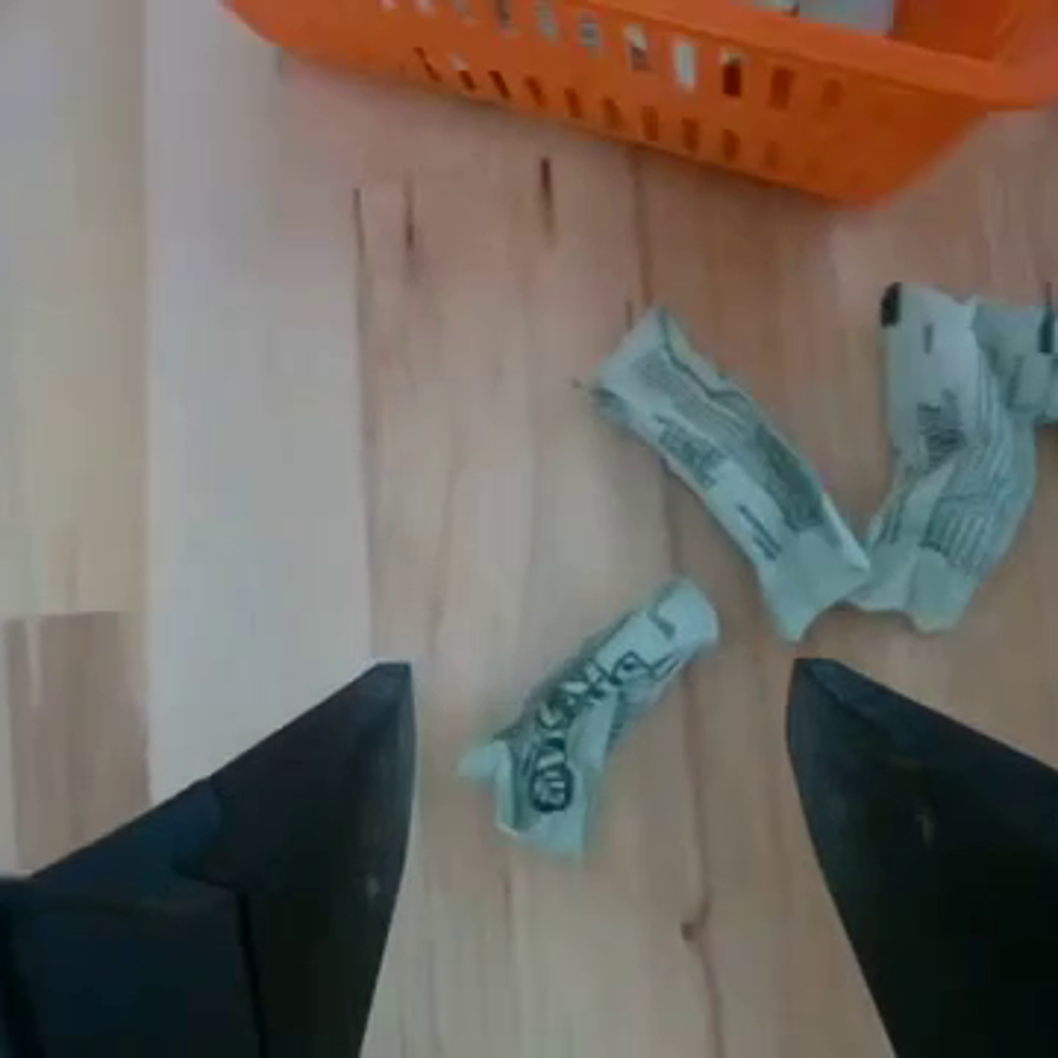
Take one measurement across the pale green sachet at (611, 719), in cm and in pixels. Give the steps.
Real span ≈ 4.9 cm
Edge pixels: (501, 827), (716, 619)
Apparent span = √((716 - 501)² + (827 - 619)²) = 299 px
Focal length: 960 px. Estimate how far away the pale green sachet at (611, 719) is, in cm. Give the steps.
Depth = focal length · real span / apparent span = 960 · 4.9 / 299 = 15.7 cm
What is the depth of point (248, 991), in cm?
5.8
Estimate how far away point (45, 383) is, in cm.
18.9
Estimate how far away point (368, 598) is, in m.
0.172
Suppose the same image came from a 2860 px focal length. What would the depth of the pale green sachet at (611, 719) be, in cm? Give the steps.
Depth = focal length · real span / apparent span = 2860 · 4.9 / 299 = 46.9 cm
